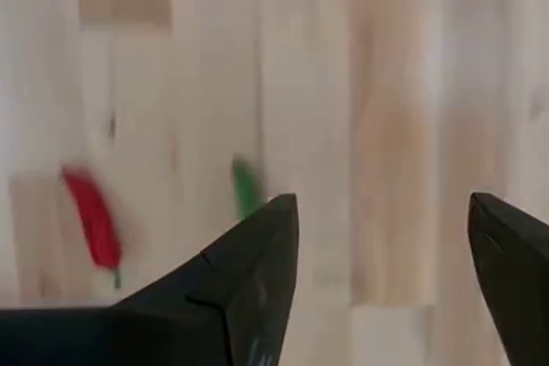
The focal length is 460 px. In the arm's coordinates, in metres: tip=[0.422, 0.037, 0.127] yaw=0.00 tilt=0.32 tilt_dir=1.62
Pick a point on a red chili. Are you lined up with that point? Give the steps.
Red chili: at (83, 186)
Where the gripper would land: (366, 167)
Gap right in the image ≈ -0.143 m
Gap up in the image ≈ -0.009 m
Image right, in the arm's axes = (cos(yaw), sin(yaw)) = (cos(0.00), sin(0.00)) = (1.000, 0.000)
Image up, in the arm's axes = (-sin(yaw), cos(yaw)) = (0.000, 1.000)
Move = gap right · image right + gap up · image up = -0.143 · (1.000, 0.000) + (-0.009) · (0.000, 1.000) = (-0.143, -0.009) m
Target = tip + move = (0.422, 0.037) + (-0.143, -0.009) = (0.279, 0.028) m
Length of the move = √((-0.143)² + (-0.009)²) = 0.143 m
Lined up (within 0.02 m)? 0.143 ≥ 0.02, so no
